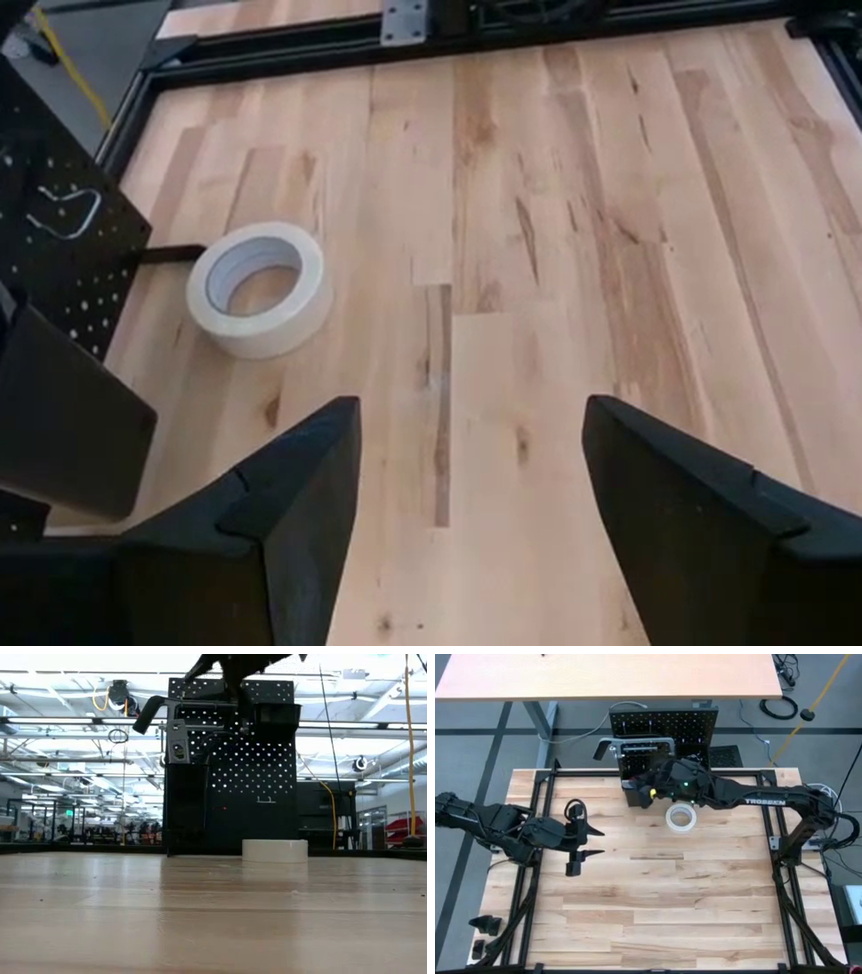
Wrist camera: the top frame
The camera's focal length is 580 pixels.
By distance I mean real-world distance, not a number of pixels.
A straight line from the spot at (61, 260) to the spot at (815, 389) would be 546 millimetres long.
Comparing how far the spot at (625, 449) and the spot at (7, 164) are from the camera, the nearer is the spot at (625, 449).
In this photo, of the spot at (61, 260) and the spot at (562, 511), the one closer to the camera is the spot at (562, 511).
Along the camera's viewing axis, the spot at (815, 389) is 394 millimetres out.
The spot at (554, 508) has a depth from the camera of 375 millimetres.
